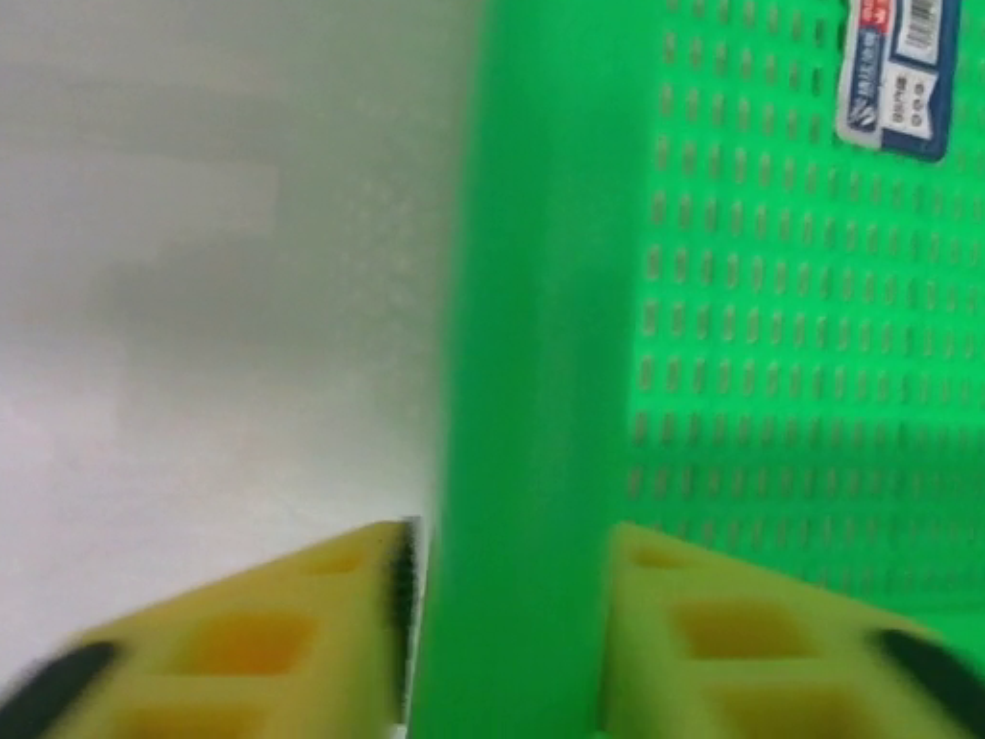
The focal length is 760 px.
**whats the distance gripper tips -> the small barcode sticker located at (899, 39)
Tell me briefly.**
About 16 centimetres.

